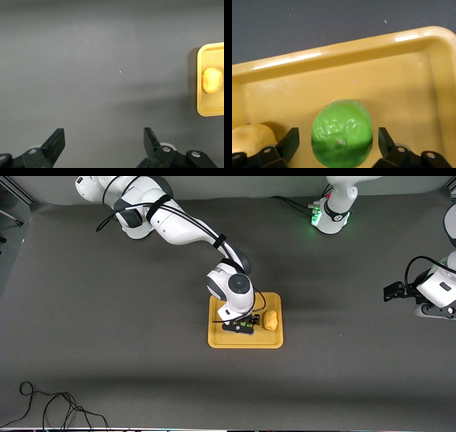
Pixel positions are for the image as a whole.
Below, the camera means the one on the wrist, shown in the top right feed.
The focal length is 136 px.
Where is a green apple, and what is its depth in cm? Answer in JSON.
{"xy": [342, 134], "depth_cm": 12.7}
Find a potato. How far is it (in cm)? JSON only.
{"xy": [249, 138], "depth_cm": 16.6}
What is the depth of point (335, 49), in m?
0.17
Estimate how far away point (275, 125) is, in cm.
20.4
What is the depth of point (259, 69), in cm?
17.8
